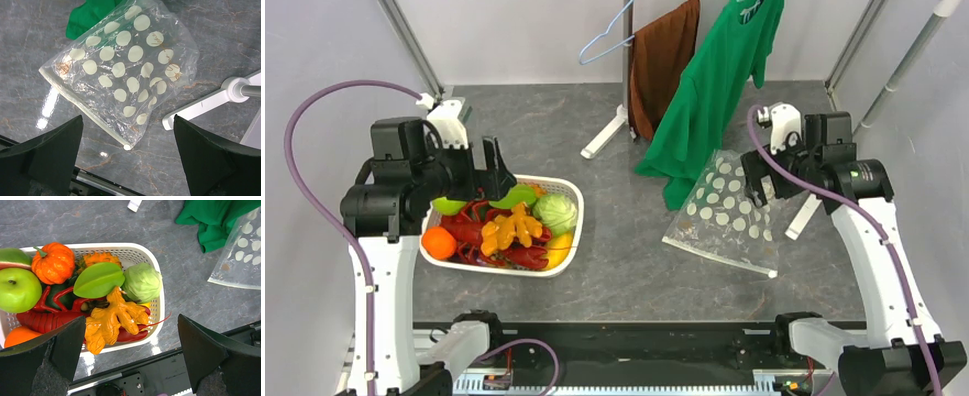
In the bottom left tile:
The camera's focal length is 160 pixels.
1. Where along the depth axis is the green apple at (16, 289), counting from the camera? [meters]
0.261 meters.
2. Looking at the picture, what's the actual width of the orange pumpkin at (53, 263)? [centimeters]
7.5 centimeters.
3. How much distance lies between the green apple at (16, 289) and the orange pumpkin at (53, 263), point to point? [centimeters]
7.3 centimeters.
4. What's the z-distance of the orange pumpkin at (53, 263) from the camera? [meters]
0.282 meters.
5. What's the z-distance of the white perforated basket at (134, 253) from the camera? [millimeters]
400 millimeters.
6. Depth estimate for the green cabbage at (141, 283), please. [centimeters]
31.5 centimeters.
